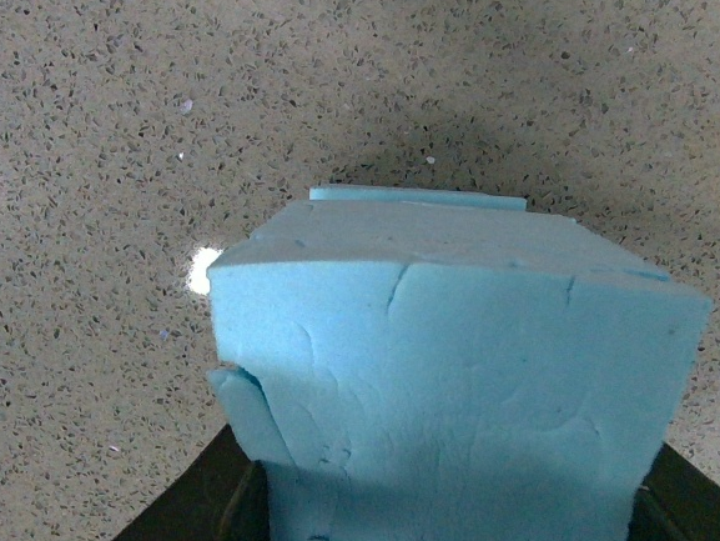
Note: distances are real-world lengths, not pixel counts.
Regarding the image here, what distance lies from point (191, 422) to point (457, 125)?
0.510 feet

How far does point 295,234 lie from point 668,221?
172 millimetres

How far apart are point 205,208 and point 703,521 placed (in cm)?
17.2

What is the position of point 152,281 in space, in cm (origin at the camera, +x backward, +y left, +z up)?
(-19.2, 7.9, -0.4)

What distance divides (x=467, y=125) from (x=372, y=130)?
3.5cm

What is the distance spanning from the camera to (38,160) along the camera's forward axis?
0.18 meters

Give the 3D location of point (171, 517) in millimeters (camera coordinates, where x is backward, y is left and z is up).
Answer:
(-60, 23, -30)

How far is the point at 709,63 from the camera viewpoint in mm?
180

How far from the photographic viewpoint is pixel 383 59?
18.0cm

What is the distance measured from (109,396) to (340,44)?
0.530 ft

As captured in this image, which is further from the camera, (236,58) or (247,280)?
(236,58)

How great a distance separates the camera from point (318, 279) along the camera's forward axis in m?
0.06

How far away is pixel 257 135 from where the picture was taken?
0.18m

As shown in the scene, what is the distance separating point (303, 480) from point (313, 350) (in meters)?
0.02

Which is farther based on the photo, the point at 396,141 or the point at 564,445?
the point at 396,141

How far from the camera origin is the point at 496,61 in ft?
0.59

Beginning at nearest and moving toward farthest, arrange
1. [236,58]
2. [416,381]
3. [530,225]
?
[416,381] → [530,225] → [236,58]

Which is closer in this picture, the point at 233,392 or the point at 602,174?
the point at 233,392

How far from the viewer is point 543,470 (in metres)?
0.06

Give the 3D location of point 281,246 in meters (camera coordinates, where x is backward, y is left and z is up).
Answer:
(-0.068, 0.011, 0.003)

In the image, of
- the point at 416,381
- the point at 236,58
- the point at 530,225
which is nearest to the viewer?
the point at 416,381

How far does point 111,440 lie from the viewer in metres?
0.20

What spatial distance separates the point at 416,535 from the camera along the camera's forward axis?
67 millimetres
